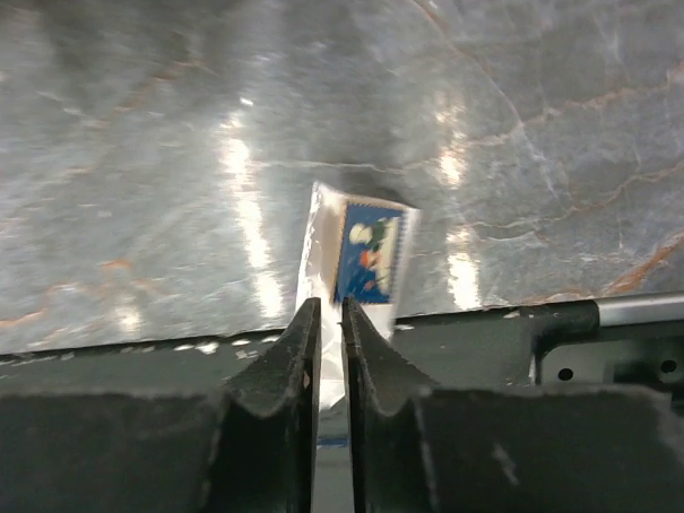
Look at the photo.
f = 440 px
> I need to know: is pixel [401, 175] nearer the camera than pixel [155, 358] is? (yes/no)
Yes
> Let me know the depth of pixel [265, 251].
The camera is 0.189m from pixel [265, 251].
> Looking at this photo, is pixel [123, 294] or pixel [370, 501] farther from where the picture was taken?
Probably pixel [123, 294].
